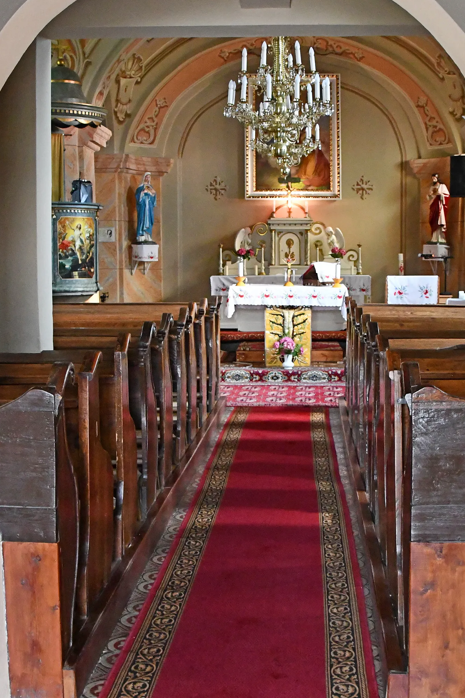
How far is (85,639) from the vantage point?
2848 millimetres

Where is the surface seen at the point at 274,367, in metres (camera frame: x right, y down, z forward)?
(0.49, 0.21, 9.46)

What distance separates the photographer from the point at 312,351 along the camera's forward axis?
10.3 metres

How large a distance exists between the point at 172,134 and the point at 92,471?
12.2 metres

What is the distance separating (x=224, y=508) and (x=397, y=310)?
13.6ft

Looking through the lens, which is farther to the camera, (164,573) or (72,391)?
(164,573)

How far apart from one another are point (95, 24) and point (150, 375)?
2.48m

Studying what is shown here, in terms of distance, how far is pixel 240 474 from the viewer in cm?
539

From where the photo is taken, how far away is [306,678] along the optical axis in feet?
9.14

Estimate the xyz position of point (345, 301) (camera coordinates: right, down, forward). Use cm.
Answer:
(136, -57, 993)

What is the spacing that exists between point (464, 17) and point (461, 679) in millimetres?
2057

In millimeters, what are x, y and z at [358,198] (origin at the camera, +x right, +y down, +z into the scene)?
(2243, -2691, 14644)

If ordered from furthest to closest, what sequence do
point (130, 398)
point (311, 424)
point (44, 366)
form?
point (311, 424) > point (130, 398) > point (44, 366)

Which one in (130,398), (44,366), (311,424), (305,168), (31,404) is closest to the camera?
(31,404)

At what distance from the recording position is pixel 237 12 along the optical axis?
17.6 feet

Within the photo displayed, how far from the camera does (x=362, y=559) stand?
3.88m

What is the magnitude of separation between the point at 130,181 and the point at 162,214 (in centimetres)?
103

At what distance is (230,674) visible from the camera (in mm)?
2815

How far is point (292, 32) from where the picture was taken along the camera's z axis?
18.2 feet

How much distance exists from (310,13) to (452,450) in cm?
363

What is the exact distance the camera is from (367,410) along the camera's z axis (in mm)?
4621

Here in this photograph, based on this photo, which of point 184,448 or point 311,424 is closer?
point 184,448

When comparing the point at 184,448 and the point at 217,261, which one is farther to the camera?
the point at 217,261
